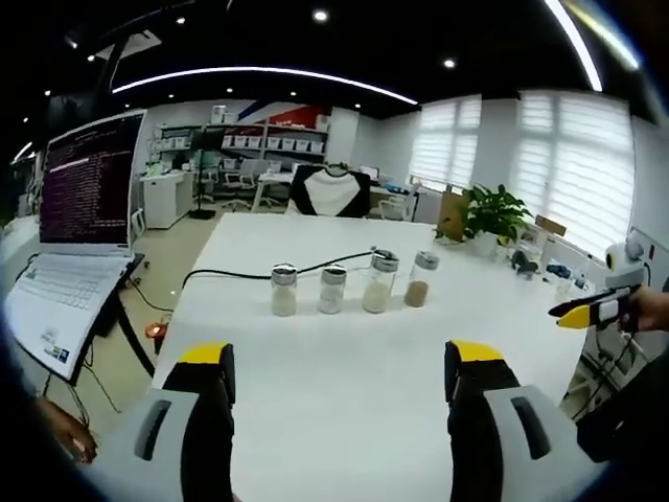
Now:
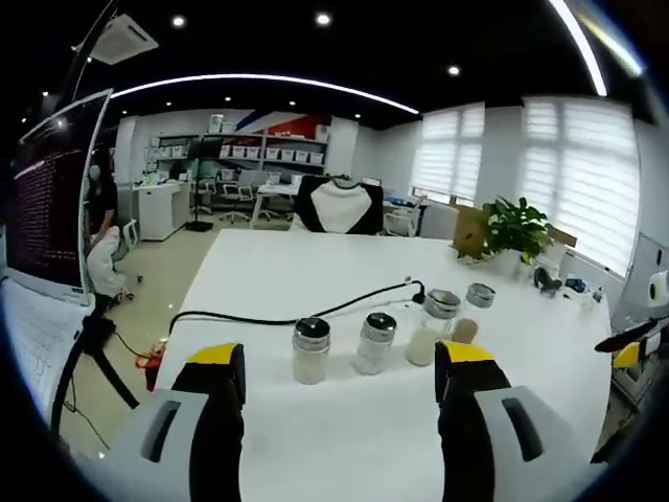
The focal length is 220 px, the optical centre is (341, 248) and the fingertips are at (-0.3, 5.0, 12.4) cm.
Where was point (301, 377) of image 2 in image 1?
[278, 311]
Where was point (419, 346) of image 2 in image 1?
[372, 297]
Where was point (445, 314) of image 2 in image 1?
[388, 267]
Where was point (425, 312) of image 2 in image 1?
[374, 268]
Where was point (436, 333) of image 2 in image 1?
[387, 288]
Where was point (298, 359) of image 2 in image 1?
[275, 295]
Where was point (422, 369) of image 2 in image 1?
[374, 316]
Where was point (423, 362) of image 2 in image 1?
[375, 309]
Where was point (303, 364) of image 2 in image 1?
[280, 301]
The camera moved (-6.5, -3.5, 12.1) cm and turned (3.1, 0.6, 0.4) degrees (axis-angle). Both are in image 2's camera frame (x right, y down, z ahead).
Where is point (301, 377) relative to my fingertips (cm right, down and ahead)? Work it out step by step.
Match in image 1: (278, 311)
Lens distortion: too large to triangulate
Depth ≈ 25.0 cm
Right of the camera ≈ -5.3 cm
Down from the camera ≈ 16.8 cm
From the fingertips = (right, down, depth) - fingertips = (-5.3, 16.8, 25.0) - (-0.3, 5.0, 12.4) = (-5.0, 11.8, 12.6) cm
Would the fingertips close on that exact spot? no
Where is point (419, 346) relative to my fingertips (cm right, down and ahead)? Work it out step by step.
Match in image 1: (372, 297)
Lens distortion: too large to triangulate
Depth ≈ 30.1 cm
Right of the camera ≈ 12.1 cm
Down from the camera ≈ 15.1 cm
From the fingertips = (right, down, depth) - fingertips = (12.1, 15.1, 30.1) - (-0.3, 5.0, 12.4) = (12.4, 10.1, 17.7) cm
Would the fingertips close on that exact spot? no
